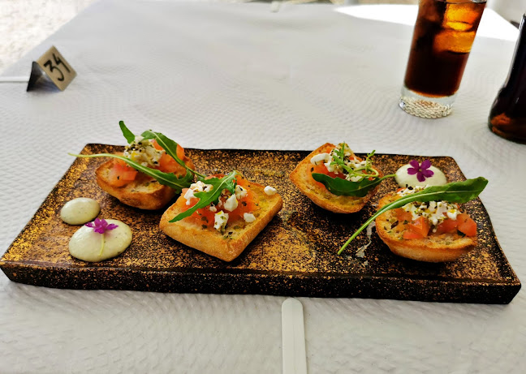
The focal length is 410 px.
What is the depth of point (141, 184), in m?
0.305
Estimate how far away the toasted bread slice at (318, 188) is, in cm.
30.1
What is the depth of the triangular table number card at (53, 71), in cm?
51.4
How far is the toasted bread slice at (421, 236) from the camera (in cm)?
25.6
